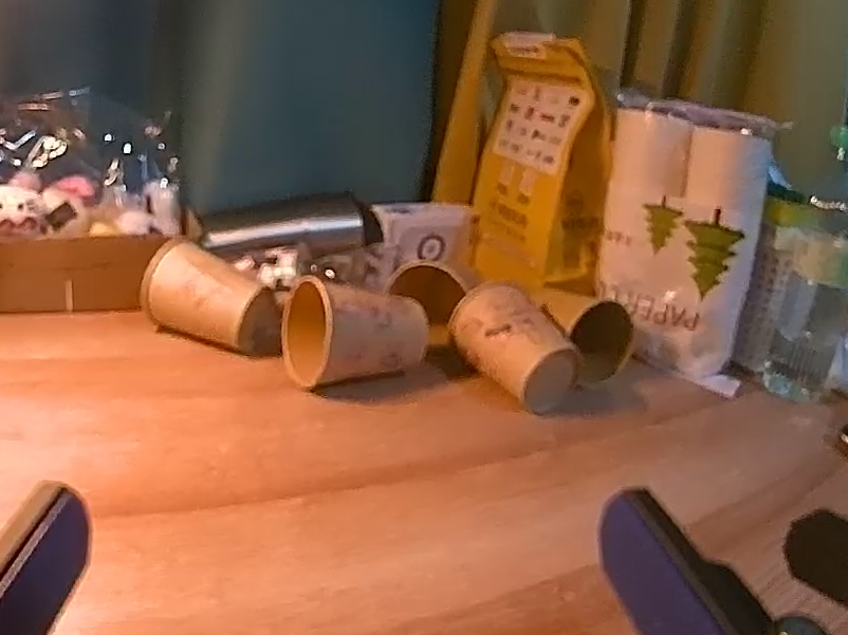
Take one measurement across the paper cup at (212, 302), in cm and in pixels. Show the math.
Physical span ≈ 5.8 cm
Endpoints: (201, 339), (226, 263)
Span in pixels = √((226 − 201)² + (339 − 263)²) = 80 px
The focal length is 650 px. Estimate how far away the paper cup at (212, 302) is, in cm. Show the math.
Depth = focal length × physical span ÷ span in pixels = 650 × 5.8 ÷ 80 = 47.1 cm
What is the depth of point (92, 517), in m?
0.291
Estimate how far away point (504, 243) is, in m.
0.627
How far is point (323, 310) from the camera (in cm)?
43.8
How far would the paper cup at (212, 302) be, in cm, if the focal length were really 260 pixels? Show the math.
Depth = focal length × physical span ÷ span in pixels = 260 × 5.8 ÷ 80 = 18.9 cm
